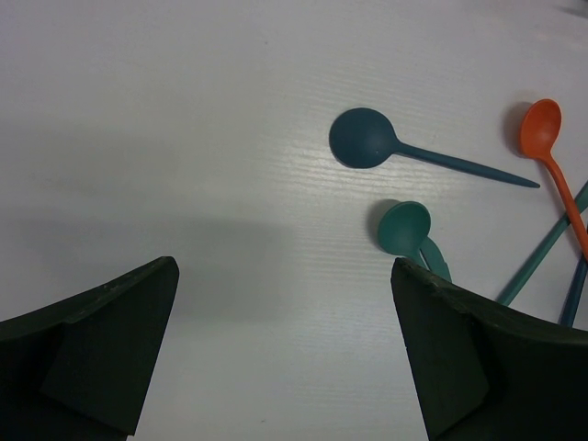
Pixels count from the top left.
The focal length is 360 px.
the teal spoon at (x=519, y=279) lateral side	Right.
lateral gap to the dark blue plastic spoon at (x=362, y=137)	5.0 cm to the right.
lateral gap to the red-orange spoon at (x=542, y=123)	19.0 cm to the right.
distance camera to the red-orange spoon at (x=542, y=123)	26.5 cm.
